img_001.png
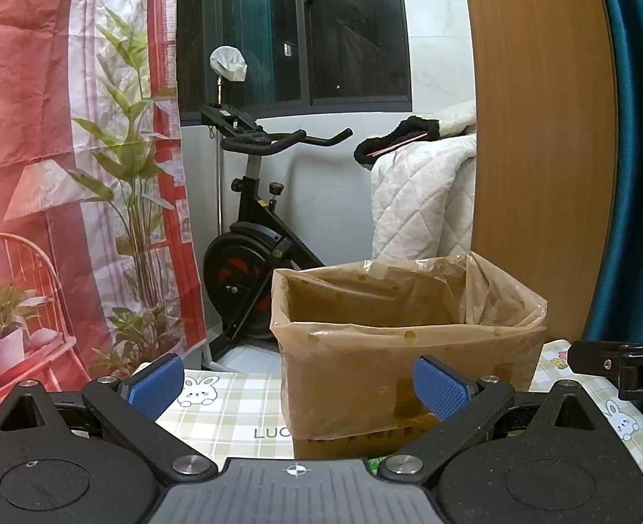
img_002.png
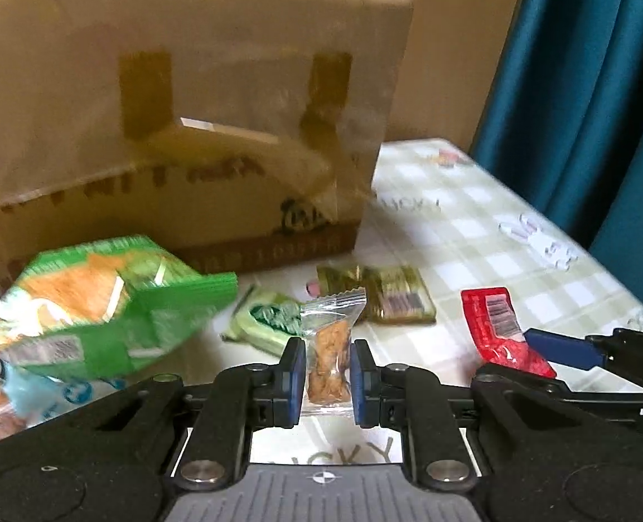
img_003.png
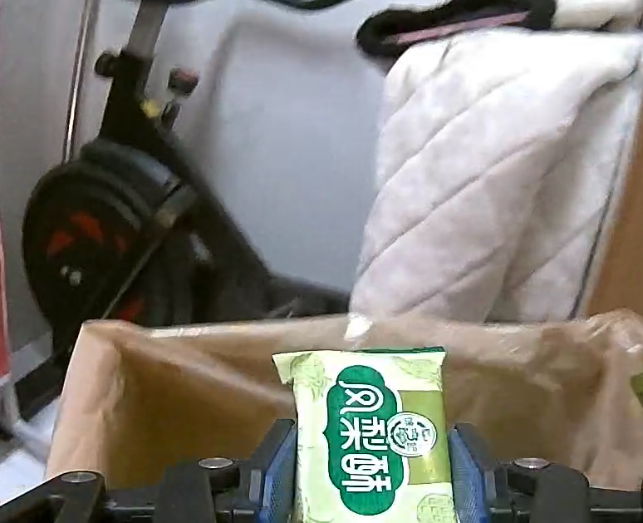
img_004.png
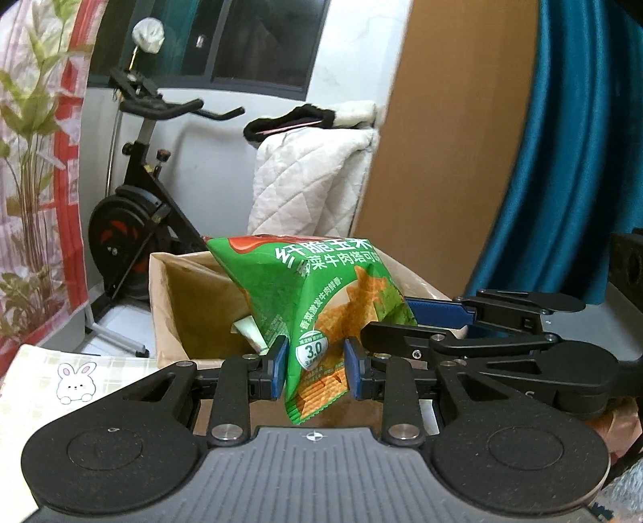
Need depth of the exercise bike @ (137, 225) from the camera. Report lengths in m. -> 1.010
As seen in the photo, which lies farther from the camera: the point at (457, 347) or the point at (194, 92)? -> point at (194, 92)
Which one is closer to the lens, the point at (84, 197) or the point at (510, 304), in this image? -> point at (510, 304)
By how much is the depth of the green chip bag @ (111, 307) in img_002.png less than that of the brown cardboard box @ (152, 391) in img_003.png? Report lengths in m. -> 0.120
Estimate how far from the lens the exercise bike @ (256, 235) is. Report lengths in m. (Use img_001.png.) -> 1.356
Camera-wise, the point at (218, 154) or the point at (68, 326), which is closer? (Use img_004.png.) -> point at (68, 326)
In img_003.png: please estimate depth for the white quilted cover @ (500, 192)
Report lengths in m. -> 0.676
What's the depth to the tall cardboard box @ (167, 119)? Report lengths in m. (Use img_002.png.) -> 0.193
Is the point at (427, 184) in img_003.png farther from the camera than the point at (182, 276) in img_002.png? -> Yes
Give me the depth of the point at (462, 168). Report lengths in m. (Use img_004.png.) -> 0.572
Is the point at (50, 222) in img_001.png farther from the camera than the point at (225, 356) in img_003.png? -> Yes
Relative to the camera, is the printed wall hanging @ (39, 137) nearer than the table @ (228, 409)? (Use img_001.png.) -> No
